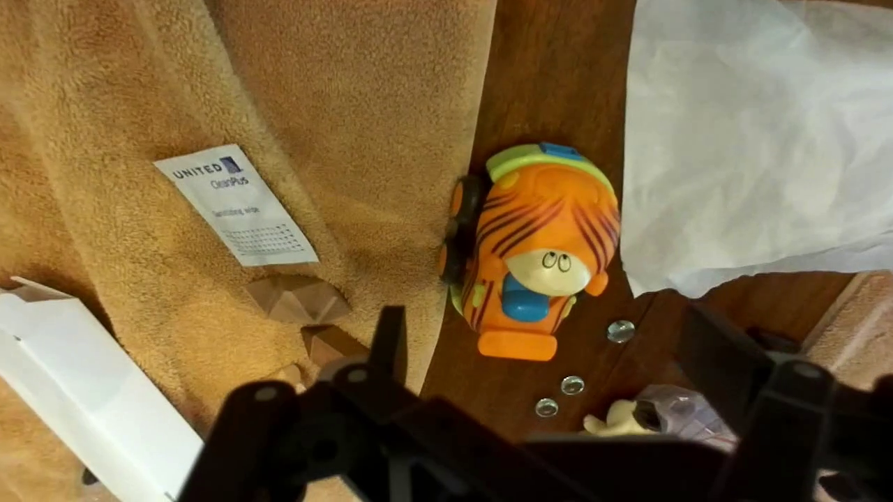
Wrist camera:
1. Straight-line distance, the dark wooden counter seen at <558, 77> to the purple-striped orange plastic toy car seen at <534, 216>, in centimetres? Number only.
7.8
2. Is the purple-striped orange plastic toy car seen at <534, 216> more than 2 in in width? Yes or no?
Yes
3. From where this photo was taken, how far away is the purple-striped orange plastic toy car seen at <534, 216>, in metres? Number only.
0.255
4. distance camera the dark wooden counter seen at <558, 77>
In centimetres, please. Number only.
27.2
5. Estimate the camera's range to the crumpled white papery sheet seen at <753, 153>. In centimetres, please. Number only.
29.1
